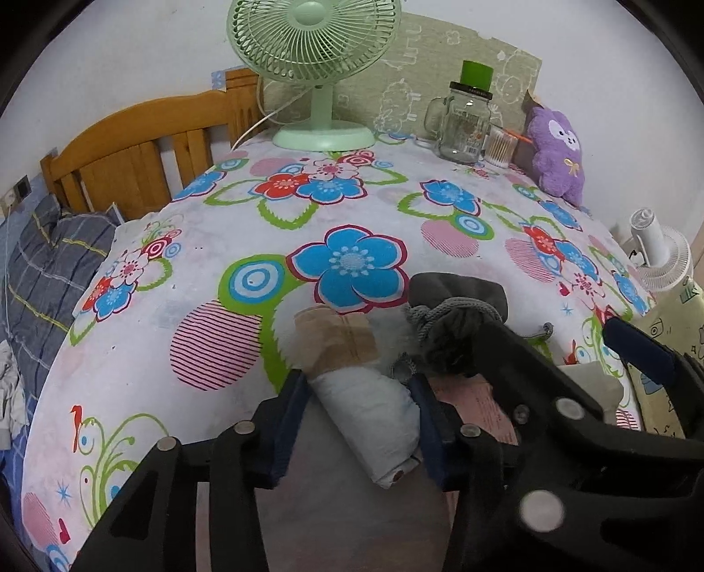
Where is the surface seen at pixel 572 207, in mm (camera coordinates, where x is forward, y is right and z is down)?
(374, 425, -196)

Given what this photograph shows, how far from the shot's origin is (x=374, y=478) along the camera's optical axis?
9.1 centimetres

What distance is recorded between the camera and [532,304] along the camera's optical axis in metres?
0.178

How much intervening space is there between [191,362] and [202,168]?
1.910ft

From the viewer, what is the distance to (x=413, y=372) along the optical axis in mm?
130

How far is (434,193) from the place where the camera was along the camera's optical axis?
0.280 m

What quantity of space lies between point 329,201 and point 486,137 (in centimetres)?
41.7

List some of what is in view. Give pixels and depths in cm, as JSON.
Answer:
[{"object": "pink packet", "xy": [480, 400], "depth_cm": 11.9}, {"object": "grey pouch", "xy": [457, 292], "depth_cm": 12.8}, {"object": "rolled pale cloth", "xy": [370, 408], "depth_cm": 10.1}]

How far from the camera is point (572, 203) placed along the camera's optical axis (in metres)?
0.381

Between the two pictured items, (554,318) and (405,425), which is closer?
(405,425)

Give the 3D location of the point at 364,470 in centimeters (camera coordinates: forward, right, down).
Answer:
(10.3, 0.4, 7.1)

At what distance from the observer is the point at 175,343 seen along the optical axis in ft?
0.432

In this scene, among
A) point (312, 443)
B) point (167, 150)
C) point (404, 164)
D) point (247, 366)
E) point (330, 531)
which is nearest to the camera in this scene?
point (330, 531)

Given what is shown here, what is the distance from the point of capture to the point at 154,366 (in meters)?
0.121

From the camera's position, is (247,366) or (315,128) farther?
(315,128)

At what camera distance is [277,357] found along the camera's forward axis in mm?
136

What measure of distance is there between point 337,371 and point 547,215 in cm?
38.0

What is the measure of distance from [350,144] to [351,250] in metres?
0.262
